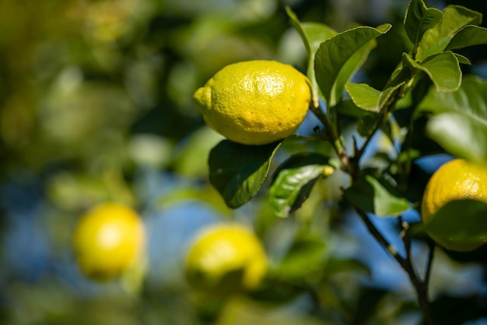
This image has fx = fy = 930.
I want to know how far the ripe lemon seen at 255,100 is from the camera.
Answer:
652 mm.
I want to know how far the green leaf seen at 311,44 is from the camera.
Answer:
738 mm.
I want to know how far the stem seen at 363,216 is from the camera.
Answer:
706 mm.
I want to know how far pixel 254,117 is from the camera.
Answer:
651 mm.
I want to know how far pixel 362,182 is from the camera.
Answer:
703 mm.
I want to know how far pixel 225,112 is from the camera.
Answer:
653 mm.
